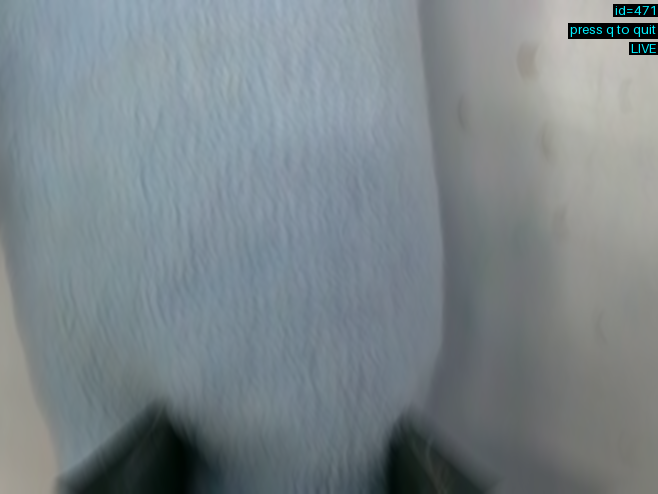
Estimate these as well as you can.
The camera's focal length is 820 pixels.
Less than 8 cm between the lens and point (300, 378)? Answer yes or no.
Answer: no
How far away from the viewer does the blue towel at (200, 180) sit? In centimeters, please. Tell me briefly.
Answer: Roughly 12.5 cm.
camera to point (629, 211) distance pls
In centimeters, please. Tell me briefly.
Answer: Looks like 15.2 cm.
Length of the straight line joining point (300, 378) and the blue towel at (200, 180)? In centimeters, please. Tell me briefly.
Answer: Just about 3.4 cm.
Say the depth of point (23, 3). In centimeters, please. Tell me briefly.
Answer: About 12.9 cm.
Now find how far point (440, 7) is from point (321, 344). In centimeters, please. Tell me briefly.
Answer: Close to 8.0 cm.
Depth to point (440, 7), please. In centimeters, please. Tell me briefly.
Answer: Close to 17.0 cm.
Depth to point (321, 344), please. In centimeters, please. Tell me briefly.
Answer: Roughly 12.5 cm.
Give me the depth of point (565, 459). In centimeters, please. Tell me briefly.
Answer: Approximately 15.5 cm.
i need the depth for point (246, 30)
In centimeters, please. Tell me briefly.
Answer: About 12.6 cm.
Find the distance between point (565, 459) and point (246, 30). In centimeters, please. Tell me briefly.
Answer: roughly 9.7 cm
